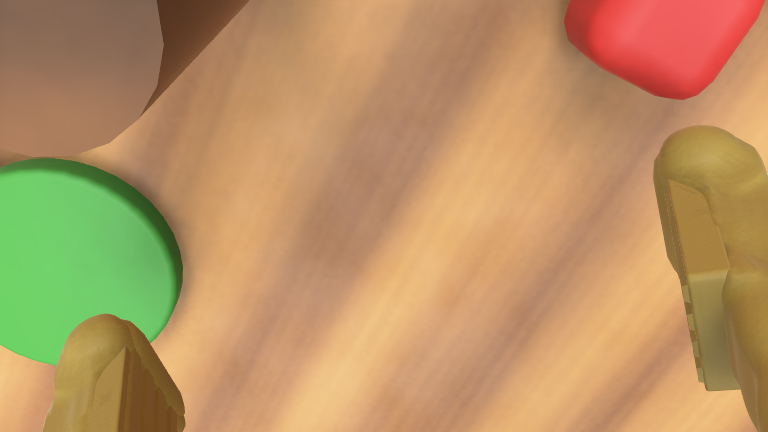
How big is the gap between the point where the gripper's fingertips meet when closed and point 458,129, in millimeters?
51

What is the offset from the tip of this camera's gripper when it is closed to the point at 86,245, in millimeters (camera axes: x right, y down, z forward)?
(-78, -6, 36)

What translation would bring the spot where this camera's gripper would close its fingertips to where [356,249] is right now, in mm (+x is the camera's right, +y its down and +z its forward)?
(-10, -4, 48)

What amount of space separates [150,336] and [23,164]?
0.06 meters

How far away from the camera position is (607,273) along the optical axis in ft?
0.62

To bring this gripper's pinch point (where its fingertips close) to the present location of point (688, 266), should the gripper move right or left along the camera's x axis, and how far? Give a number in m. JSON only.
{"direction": "right", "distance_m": 0.039}

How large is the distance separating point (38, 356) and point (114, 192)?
0.06m

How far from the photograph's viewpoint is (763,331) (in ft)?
0.27

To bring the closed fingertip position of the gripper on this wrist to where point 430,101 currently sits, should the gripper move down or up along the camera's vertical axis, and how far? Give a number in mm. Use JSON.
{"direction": "up", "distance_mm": 41}

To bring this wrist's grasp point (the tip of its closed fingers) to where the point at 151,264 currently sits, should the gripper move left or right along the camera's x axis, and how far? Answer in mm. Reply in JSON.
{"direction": "left", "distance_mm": 62}

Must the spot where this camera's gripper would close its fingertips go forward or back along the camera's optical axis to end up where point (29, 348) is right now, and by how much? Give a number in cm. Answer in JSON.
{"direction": "forward", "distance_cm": 5.0}

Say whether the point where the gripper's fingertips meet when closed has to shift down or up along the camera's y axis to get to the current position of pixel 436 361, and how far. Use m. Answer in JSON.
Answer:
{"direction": "down", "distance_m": 0.030}

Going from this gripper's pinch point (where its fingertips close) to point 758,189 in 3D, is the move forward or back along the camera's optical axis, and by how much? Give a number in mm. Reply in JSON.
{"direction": "back", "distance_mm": 30}

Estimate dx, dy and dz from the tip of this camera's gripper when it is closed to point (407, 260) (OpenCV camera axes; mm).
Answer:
(4, -1, 50)

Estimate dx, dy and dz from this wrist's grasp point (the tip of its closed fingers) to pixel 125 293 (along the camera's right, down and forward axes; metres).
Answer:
(-0.071, 0.007, 0.043)

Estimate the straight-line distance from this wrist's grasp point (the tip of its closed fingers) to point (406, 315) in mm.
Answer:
60

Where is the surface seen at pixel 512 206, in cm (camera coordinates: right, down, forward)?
(3.4, -0.2, 17.8)

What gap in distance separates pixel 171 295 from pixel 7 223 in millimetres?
43

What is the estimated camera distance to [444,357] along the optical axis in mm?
200

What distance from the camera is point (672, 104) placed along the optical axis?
0.17 metres
